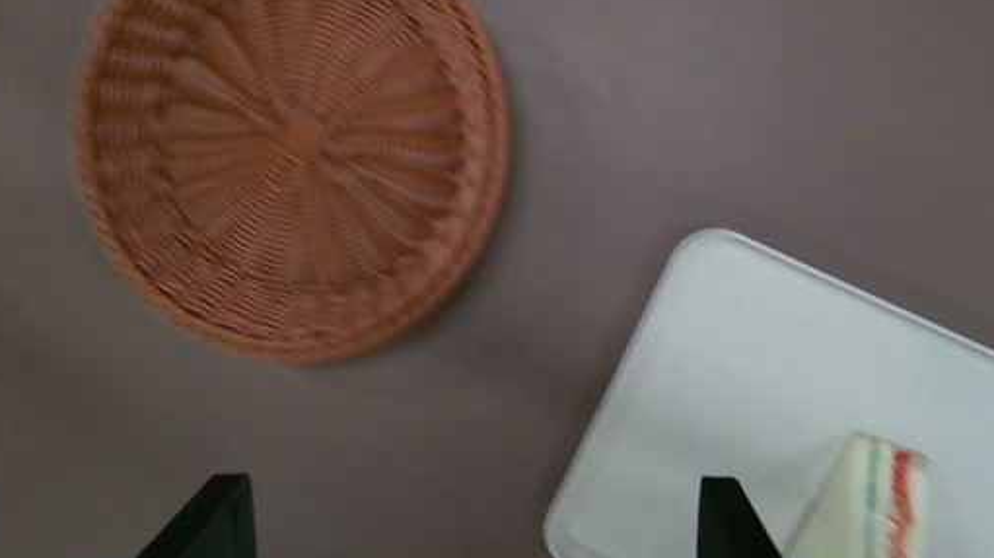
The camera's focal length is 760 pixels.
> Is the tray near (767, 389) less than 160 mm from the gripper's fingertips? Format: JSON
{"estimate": false}
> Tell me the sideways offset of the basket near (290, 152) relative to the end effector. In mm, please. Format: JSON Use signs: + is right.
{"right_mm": -159}
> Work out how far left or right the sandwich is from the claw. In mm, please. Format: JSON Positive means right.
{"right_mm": 224}
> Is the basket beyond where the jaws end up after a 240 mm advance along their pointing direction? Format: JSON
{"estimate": true}
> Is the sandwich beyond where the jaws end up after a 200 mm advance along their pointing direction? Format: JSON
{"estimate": true}
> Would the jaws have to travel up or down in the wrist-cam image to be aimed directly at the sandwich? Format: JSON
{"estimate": "down"}
